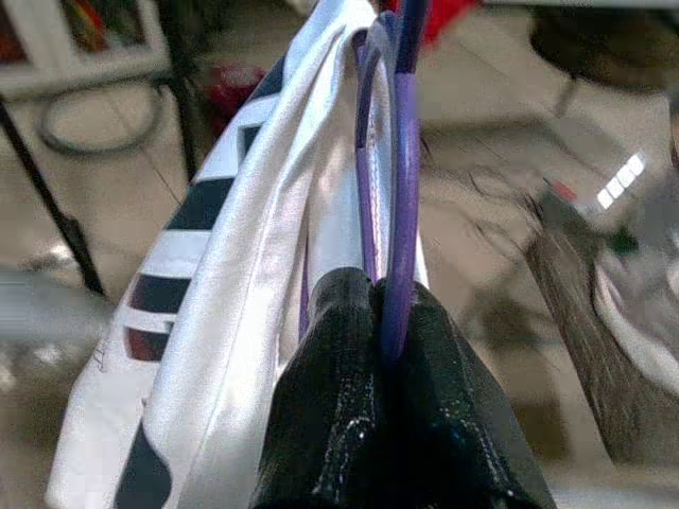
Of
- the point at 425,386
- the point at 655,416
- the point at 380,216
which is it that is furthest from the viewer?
the point at 655,416

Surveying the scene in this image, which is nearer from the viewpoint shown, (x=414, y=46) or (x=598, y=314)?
(x=414, y=46)

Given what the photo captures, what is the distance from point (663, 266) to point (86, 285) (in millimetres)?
1084

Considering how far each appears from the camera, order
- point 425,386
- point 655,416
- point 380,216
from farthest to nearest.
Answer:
point 655,416, point 380,216, point 425,386

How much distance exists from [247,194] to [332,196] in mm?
31

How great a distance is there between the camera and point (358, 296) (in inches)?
3.11

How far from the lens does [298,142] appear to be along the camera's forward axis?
0.157m

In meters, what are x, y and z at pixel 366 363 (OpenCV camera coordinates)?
(0.004, 0.016, 0.063)

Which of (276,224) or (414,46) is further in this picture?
(276,224)

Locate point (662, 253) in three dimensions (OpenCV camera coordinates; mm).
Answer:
(414, 2, 547)

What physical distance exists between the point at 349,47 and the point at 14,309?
1.404 ft

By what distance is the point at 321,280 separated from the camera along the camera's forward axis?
0.095 meters

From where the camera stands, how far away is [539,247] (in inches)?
30.02

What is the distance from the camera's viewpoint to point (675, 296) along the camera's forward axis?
1.763ft

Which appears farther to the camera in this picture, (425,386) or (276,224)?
(276,224)

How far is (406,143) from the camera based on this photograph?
6.5 centimetres

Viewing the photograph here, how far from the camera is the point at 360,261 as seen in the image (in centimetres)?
14.4

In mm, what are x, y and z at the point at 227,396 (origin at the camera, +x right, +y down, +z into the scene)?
(-41, 52, 155)

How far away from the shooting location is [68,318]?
44.9 cm

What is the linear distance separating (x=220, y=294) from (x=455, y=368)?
11.4 cm

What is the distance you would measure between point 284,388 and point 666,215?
63.9cm

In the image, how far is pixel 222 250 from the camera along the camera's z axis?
0.156 meters
